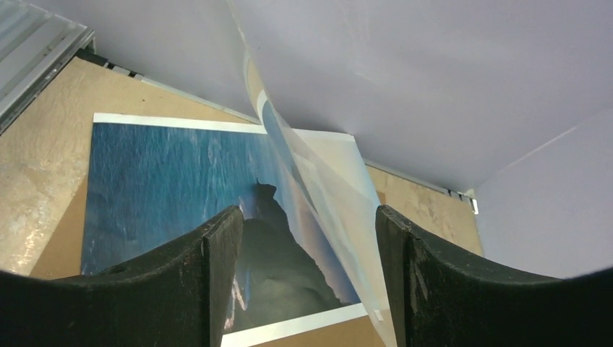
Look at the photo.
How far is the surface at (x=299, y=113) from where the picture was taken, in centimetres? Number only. 53.8
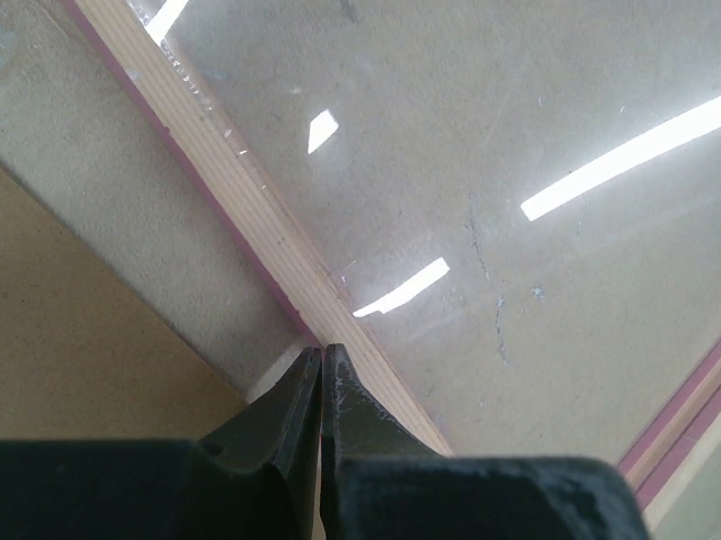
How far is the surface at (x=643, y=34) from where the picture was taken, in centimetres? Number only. 22.8
